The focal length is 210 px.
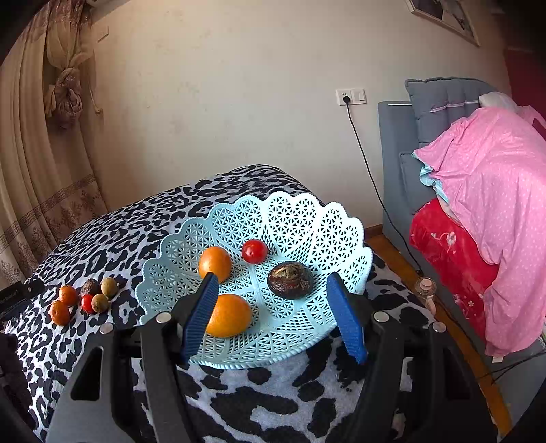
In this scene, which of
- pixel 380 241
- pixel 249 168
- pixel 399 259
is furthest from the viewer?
pixel 380 241

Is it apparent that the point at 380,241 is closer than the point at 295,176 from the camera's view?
No

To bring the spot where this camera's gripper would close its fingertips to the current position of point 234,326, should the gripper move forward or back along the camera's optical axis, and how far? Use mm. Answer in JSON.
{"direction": "forward", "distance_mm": 22}

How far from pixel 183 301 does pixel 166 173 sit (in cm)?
110.1

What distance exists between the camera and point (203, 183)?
537mm

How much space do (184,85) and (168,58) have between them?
0.205m

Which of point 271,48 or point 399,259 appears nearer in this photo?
point 271,48

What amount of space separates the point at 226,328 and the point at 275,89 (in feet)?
3.431

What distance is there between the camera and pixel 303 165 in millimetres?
1072

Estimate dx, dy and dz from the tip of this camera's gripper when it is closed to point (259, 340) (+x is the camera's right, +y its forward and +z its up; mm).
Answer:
(-10, 19, -56)

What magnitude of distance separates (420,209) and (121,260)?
1.183m

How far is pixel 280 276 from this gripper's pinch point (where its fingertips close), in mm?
57

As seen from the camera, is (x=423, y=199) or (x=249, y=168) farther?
(x=423, y=199)

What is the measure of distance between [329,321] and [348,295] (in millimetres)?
50

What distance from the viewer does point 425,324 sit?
125mm

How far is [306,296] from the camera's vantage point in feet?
0.616

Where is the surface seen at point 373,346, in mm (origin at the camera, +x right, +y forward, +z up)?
(38, 60, -45)

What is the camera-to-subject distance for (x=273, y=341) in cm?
14.2

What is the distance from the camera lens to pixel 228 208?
0.888ft

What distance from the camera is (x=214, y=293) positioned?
0.354ft

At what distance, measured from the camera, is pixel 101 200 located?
3.179ft

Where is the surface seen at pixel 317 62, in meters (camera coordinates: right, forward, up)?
(0.245, 0.825, 0.829)

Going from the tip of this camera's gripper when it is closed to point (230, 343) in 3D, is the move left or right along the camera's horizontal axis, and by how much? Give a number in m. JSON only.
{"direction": "left", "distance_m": 0.034}

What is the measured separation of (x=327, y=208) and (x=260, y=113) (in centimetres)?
89.0

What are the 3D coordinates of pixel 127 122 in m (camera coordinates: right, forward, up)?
(-0.772, 0.843, 0.549)

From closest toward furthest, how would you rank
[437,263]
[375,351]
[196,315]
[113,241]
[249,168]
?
1. [375,351]
2. [196,315]
3. [113,241]
4. [249,168]
5. [437,263]

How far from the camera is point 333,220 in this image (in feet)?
0.698
